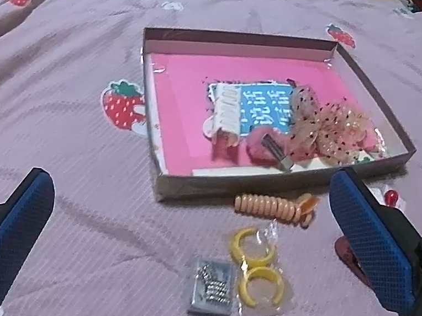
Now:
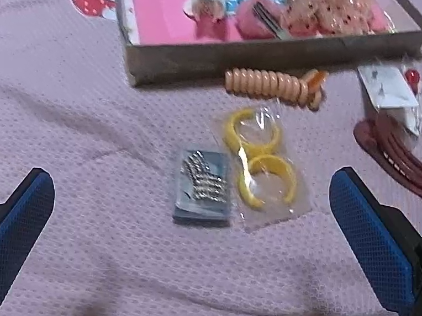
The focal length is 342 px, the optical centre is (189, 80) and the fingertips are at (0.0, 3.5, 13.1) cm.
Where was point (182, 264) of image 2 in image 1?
out of view
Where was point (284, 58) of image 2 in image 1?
[285, 183]
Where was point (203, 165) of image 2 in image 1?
[213, 272]
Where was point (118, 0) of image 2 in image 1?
[145, 114]
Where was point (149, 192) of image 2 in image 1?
[169, 290]
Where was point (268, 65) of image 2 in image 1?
[270, 189]
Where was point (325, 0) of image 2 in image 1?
[325, 126]
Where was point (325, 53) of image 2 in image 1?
[318, 178]
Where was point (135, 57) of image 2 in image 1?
[162, 182]
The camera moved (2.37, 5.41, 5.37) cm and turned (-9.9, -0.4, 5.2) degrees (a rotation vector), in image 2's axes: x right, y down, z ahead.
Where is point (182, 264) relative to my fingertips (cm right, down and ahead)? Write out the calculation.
Same point in image 1: out of view, so can't triangulate
Depth by eye: about 16.7 cm
Right of the camera: about -0.4 cm
Down from the camera: about 10.1 cm
Offset = (right, down, depth) - fingertips = (-0.4, 10.1, 16.7) - (0.0, 3.5, 13.1) = (-0.4, 6.6, 3.6) cm
Would the fingertips close on that exact spot? no
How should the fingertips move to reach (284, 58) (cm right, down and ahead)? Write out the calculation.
Same point in image 1: (285, 183)
Lens distortion: too large to triangulate
Depth by eye: about 25.9 cm
Right of the camera: about 7.4 cm
Down from the camera: about -1.7 cm
Offset = (right, down, depth) - fingertips = (7.4, -1.7, 25.9) - (0.0, 3.5, 13.1) = (7.4, -5.2, 12.8) cm
Would the fingertips close on that exact spot? no
